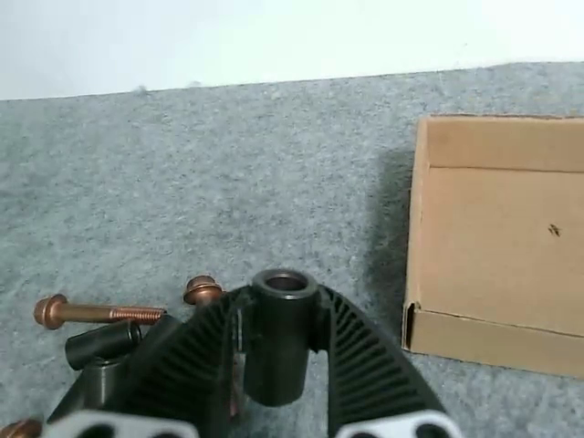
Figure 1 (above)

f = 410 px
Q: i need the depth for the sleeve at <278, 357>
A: 4.8 in
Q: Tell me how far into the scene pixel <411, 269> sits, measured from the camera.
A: 7.3 in
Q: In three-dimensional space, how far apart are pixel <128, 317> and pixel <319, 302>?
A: 5.9 in
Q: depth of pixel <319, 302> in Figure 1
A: 4.7 in
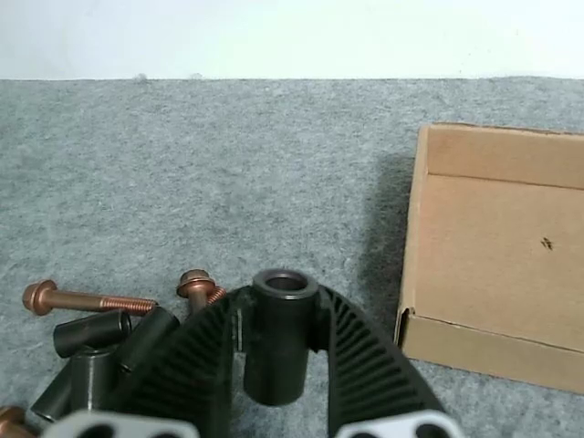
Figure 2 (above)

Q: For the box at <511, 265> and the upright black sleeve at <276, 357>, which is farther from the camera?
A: The box
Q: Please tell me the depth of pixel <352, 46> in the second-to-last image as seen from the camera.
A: 15.9 in
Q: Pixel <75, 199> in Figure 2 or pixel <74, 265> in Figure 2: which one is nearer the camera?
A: Pixel <74, 265> in Figure 2
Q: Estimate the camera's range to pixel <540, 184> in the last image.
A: 11.1 in
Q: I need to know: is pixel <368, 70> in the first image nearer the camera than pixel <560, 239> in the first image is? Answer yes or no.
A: No
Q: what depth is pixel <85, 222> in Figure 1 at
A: 12.0 in
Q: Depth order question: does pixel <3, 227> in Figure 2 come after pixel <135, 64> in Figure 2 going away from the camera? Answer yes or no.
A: No
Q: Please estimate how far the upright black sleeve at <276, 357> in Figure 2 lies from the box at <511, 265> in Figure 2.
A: 6.7 in
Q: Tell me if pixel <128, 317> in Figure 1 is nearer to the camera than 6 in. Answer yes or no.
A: No
